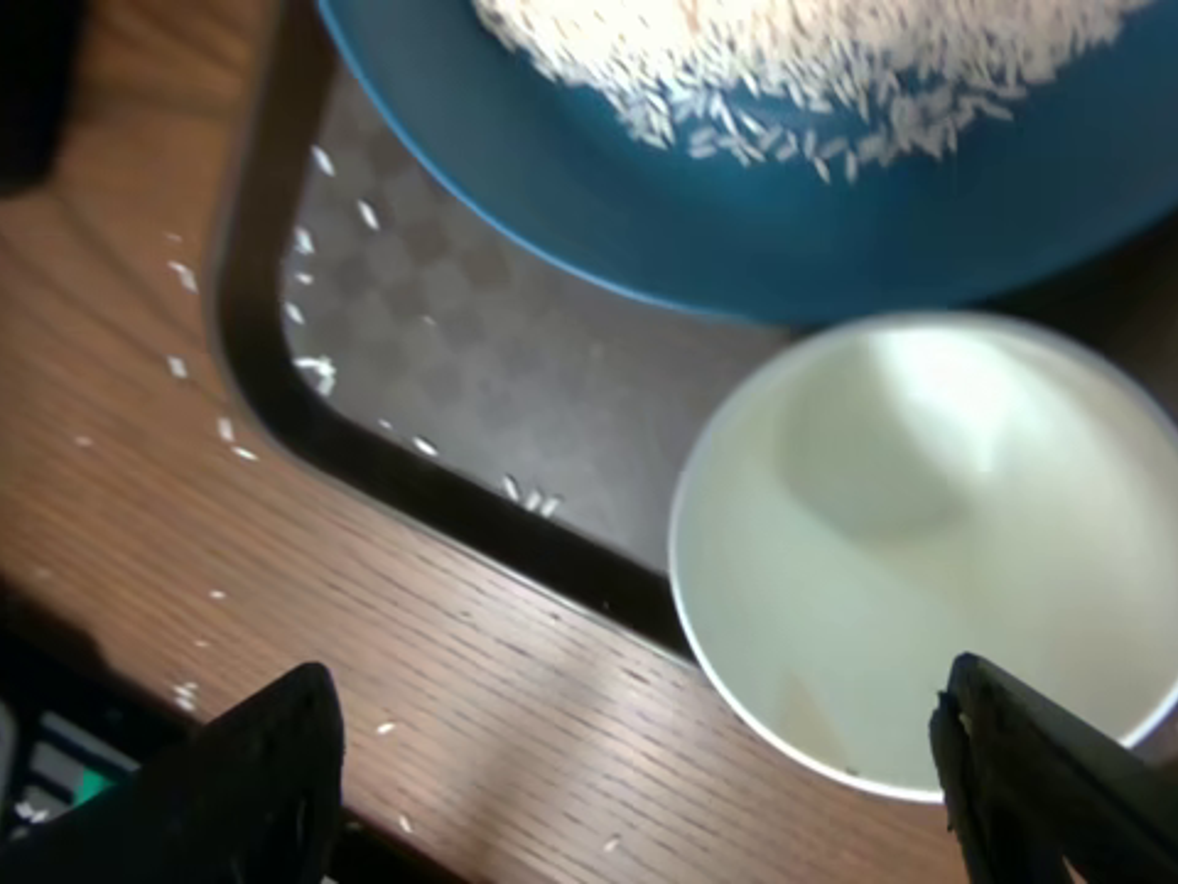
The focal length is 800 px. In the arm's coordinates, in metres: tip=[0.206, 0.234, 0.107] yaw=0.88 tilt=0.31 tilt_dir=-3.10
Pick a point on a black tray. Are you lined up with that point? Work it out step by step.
Black tray: pixel (526, 384)
Where the gripper would land: (724, 485)
Error right in the image ≈ -0.053 m
Error up in the image ≈ 0.025 m
Image right, in the arm's axes = (cos(yaw), sin(yaw)) = (cos(0.88), sin(0.88)) = (0.637, 0.771)
Image up, in the arm's axes = (-sin(yaw), cos(yaw)) = (-0.771, 0.637)
Move = error right × image right + error up × image up = -0.053 × (0.637, 0.771) + 0.025 × (-0.771, 0.637) = (-0.053, -0.025) m
New position = tip + move = (0.206, 0.234) + (-0.053, -0.025) = (0.153, 0.209) m
Distance to move = √((-0.053)² + (-0.025)²) = 0.059 m
Lined up (within 0.02 m)? 0.059 ≥ 0.02, so no
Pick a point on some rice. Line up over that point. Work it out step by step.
Rice: pixel (887, 72)
Where the gripper would land: (724, 485)
Error right in the image ≈ 0.034 m
Error up in the image ≈ 0.098 m
Image right, in the arm's axes = (cos(yaw), sin(yaw)) = (cos(0.88), sin(0.88)) = (0.637, 0.771)
Image up, in the arm's axes = (-sin(yaw), cos(yaw)) = (-0.771, 0.637)
Move = error right × image right + error up × image up = 0.034 × (0.637, 0.771) + 0.098 × (-0.771, 0.637) = (-0.054, 0.089) m
New position = tip + move = (0.206, 0.234) + (-0.054, 0.089) = (0.152, 0.323) m
Distance to move = √((-0.054)² + 0.089²) = 0.104 m
Lined up before the move (within 0.02 m)? 0.104 ≥ 0.02, so no
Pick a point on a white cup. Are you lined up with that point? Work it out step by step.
White cup: pixel (941, 504)
Where the gripper would land: (724, 485)
Error right in the image ≈ 0.051 m
Error up in the image ≈ 0.002 m
Image right, in the arm's axes = (cos(yaw), sin(yaw)) = (cos(0.88), sin(0.88)) = (0.637, 0.771)
Image up, in the arm's axes = (-sin(yaw), cos(yaw)) = (-0.771, 0.637)
Move = error right × image right + error up × image up = 0.051 × (0.637, 0.771) + 0.002 × (-0.771, 0.637) = (0.031, 0.041) m
New position = tip + move = (0.206, 0.234) + (0.031, 0.041) = (0.237, 0.275) m
Distance to move = √(0.031² + 0.041²) = 0.051 m
Lined up (within 0.02 m)? 0.051 ≥ 0.02, so no
